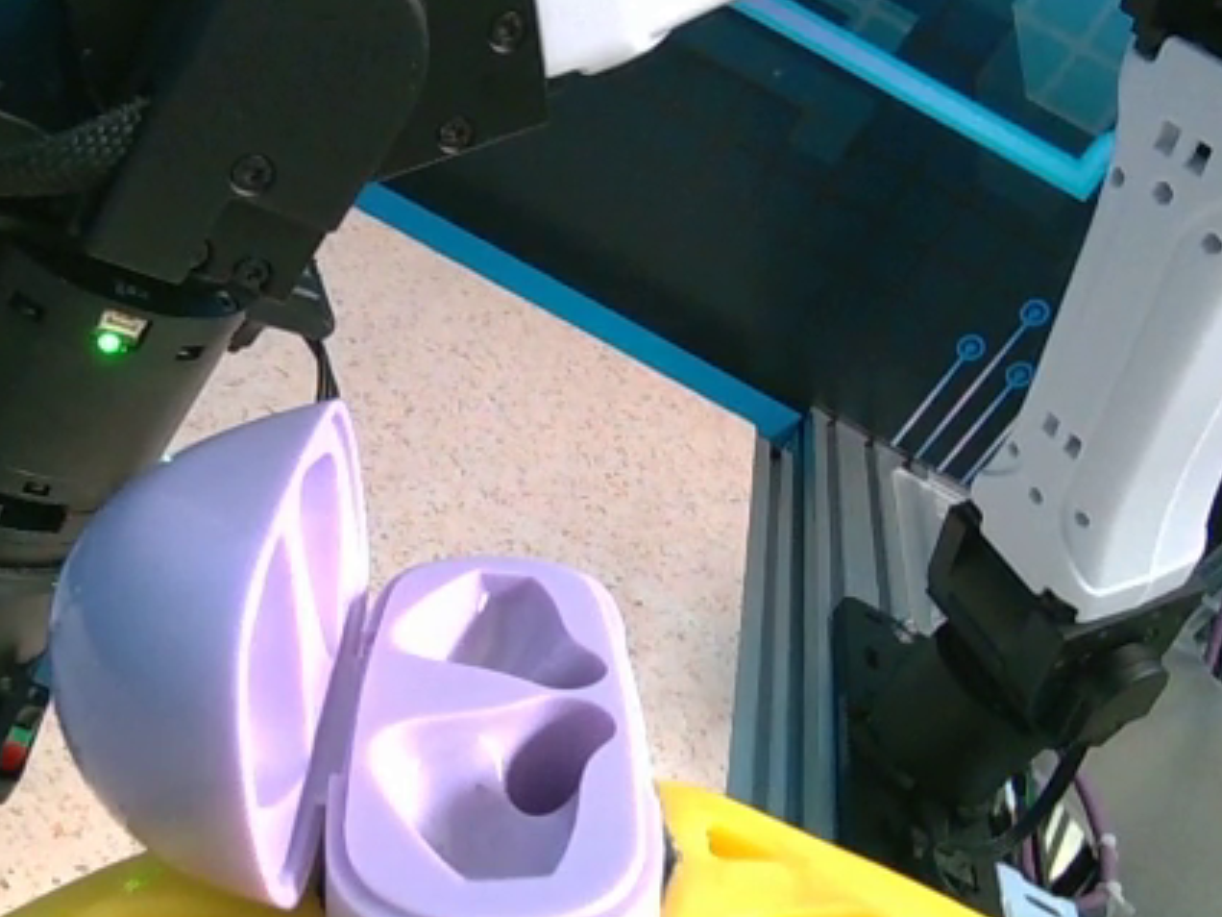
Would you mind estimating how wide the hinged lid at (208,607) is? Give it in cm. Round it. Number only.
2
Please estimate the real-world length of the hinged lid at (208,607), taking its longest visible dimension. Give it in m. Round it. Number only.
0.03
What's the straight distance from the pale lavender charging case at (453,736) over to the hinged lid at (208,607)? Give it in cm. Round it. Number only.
2
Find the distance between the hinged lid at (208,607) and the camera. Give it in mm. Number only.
64
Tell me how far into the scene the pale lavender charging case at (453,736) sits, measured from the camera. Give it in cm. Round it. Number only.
7
